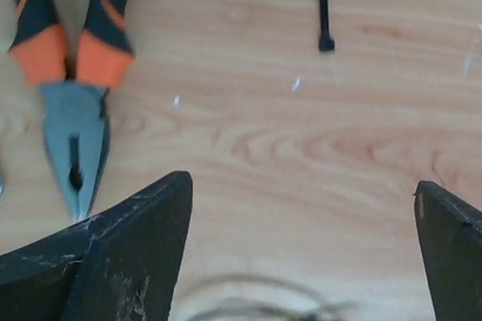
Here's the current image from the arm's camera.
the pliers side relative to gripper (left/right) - Left
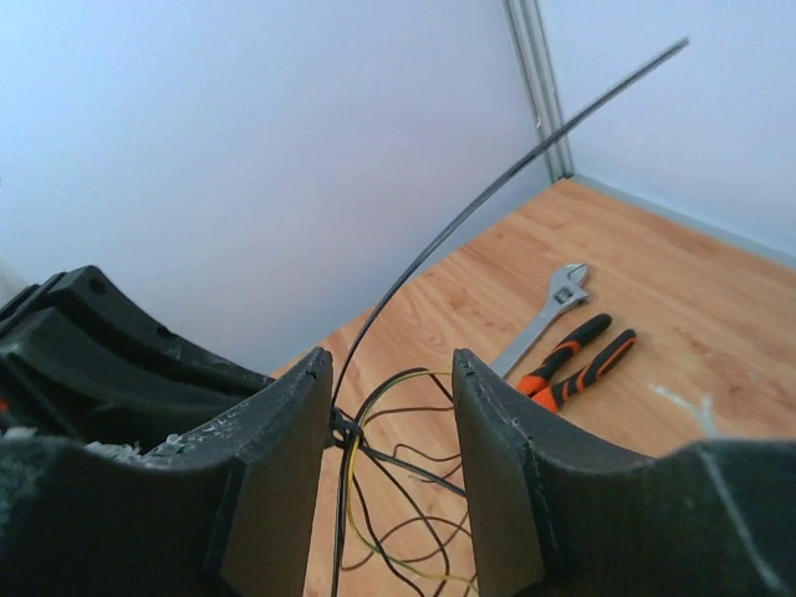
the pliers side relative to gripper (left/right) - Right
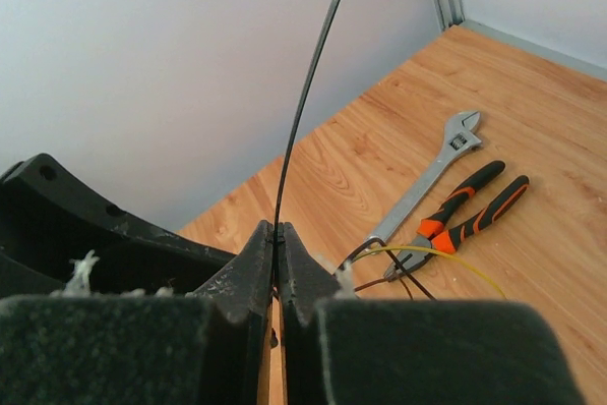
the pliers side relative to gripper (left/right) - Right
